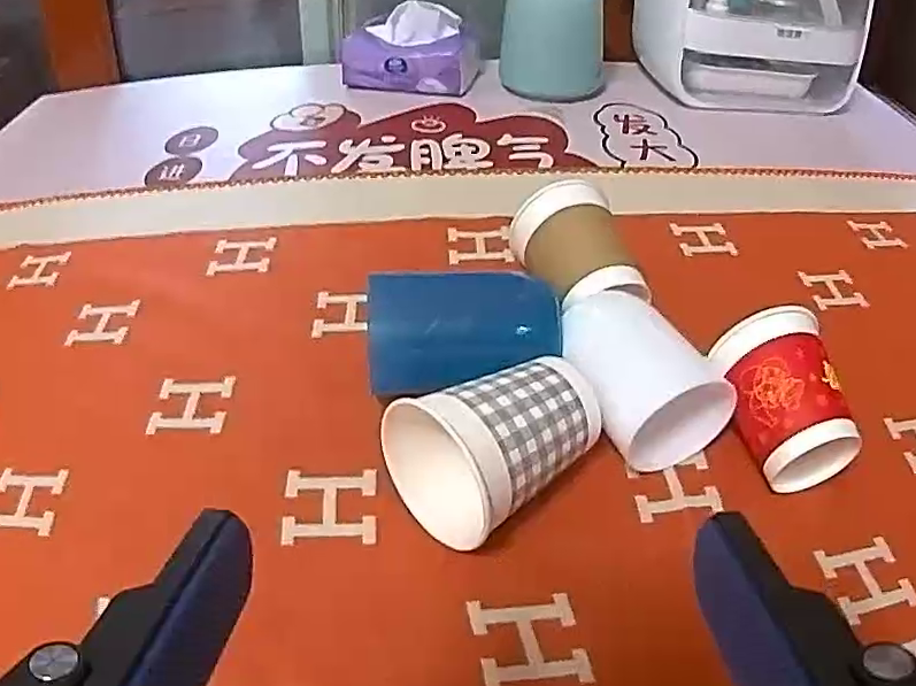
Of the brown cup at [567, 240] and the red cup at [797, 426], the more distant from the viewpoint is the brown cup.
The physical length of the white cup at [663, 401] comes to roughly 0.10 m.
